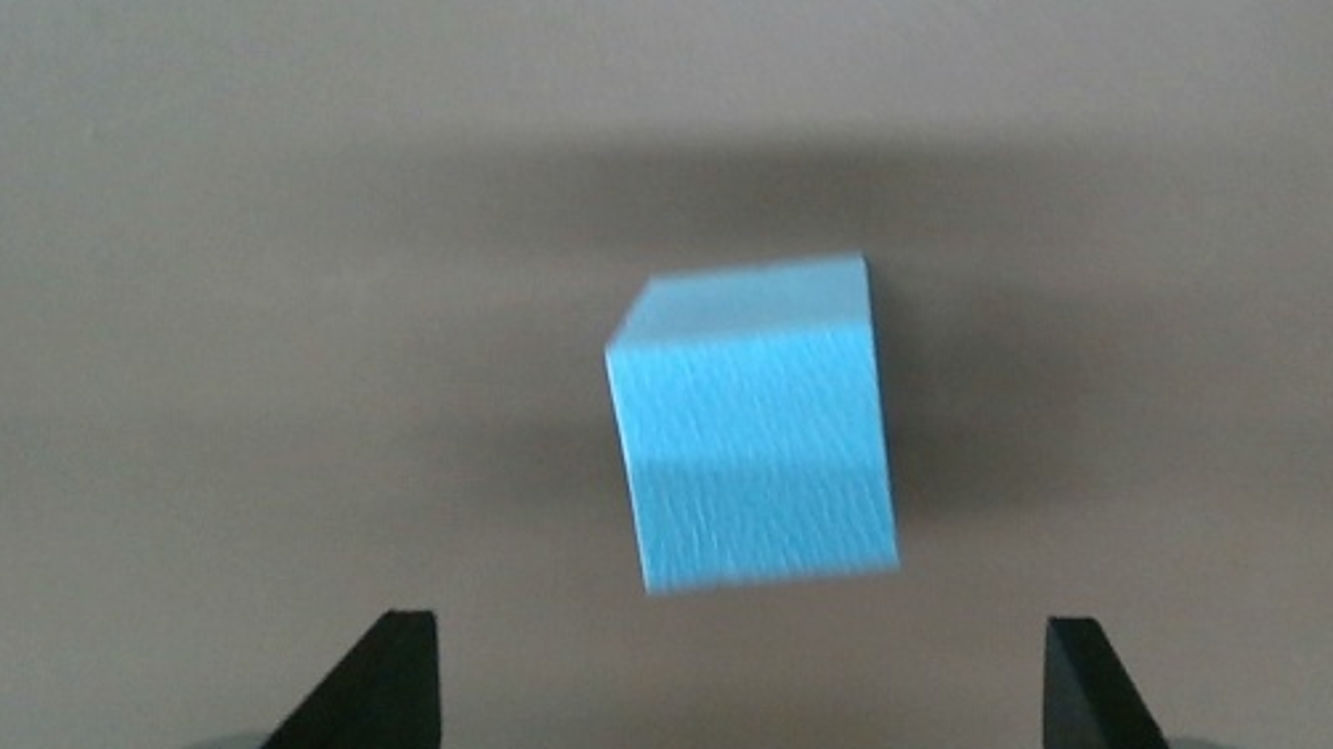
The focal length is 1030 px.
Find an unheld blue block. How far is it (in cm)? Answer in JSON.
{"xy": [739, 370], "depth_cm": 22.7}
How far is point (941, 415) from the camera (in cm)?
29.7
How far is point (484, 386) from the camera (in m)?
0.298
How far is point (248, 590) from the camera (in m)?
0.319
